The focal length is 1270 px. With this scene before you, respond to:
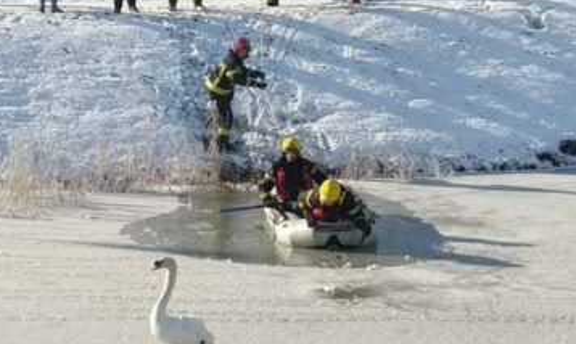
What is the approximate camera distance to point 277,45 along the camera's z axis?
20.5 metres

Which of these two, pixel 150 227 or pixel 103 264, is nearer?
pixel 103 264

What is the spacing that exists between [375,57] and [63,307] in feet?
36.5

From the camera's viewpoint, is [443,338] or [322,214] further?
[322,214]

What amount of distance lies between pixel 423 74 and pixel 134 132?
4.91m

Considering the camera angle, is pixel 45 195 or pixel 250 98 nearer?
pixel 45 195

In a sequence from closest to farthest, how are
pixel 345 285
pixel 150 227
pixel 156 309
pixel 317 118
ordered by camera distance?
pixel 156 309 → pixel 345 285 → pixel 150 227 → pixel 317 118

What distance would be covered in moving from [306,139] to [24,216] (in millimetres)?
5462

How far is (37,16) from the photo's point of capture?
67.4 feet

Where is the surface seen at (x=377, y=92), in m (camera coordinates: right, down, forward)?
(1.37, -1.22, 19.44)

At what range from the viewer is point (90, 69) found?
19211 mm

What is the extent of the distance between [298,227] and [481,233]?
6.75 ft

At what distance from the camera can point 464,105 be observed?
19.4 m

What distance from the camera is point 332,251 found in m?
12.9

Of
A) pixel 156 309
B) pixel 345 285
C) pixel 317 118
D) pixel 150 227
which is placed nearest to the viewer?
pixel 156 309

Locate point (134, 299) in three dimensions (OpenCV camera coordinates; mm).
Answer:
(-1254, 1044, 10386)

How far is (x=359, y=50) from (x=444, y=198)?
5.11 meters

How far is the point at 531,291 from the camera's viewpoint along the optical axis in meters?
11.0

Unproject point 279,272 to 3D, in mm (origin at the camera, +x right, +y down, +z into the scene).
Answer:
(-82, 935, 11837)

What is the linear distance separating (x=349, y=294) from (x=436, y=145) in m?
7.76

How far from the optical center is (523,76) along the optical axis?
2022cm

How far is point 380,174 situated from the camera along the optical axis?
17587 millimetres

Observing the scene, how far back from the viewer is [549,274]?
1171 centimetres
